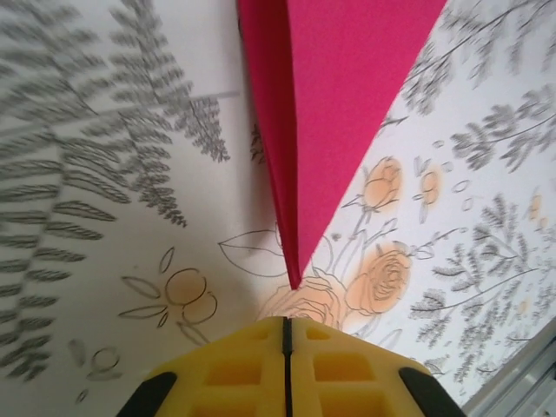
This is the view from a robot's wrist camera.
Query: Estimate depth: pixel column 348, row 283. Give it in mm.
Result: about 120 mm
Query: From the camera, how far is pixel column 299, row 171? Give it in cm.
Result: about 8.9 cm
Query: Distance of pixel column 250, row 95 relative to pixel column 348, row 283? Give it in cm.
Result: about 7.2 cm
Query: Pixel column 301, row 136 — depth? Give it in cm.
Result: about 8.8 cm
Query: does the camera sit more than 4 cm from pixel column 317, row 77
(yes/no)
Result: yes
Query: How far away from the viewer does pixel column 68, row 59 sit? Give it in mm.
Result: about 64 mm
